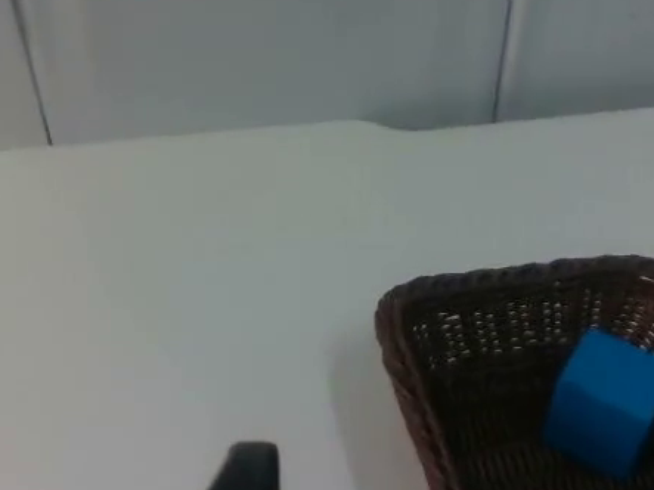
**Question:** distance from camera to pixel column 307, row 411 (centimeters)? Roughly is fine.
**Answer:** ~54 cm

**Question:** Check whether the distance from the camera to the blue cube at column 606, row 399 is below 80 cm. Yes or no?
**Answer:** yes

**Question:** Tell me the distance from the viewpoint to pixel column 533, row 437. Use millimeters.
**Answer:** ~523 mm

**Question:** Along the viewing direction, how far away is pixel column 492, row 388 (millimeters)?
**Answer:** ~552 mm

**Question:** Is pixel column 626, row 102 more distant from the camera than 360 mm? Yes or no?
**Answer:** yes

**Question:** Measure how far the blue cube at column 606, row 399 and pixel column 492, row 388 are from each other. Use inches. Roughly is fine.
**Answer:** ~4 in

